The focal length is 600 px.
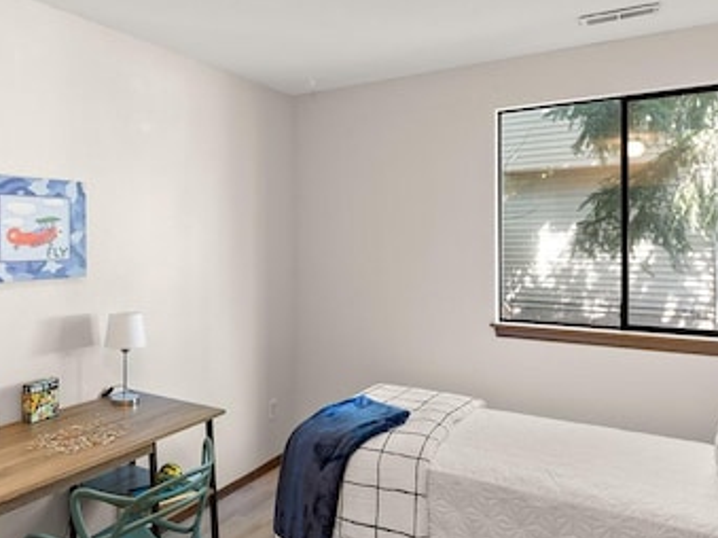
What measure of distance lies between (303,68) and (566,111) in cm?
147

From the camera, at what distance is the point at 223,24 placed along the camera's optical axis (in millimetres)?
2654

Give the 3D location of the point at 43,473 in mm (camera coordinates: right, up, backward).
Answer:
(-1002, -654, -1782)

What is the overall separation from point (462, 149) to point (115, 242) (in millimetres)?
2069

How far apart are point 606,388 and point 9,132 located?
3.13 m

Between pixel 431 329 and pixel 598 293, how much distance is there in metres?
0.90

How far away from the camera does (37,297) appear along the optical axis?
2.31 meters

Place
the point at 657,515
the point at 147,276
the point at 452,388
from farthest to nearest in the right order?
the point at 452,388 → the point at 147,276 → the point at 657,515

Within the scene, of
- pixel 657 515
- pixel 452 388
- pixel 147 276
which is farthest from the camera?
pixel 452 388

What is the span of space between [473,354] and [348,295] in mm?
850

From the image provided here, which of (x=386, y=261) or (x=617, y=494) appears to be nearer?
(x=617, y=494)

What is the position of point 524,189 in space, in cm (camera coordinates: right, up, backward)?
(90, 46, -370)

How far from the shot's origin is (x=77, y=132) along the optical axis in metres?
2.47

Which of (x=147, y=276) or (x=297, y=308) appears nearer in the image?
(x=147, y=276)

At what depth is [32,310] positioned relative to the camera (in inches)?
90.3

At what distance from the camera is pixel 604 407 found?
3447 mm

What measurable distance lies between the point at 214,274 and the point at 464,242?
1.47m

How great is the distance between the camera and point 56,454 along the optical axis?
1.95 meters

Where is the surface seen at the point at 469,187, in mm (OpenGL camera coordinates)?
(600, 481, -3680)

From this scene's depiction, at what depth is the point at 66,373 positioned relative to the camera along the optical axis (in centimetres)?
247

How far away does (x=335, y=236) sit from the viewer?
160 inches

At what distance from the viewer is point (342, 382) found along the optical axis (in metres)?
4.09

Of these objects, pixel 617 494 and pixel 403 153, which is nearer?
pixel 617 494
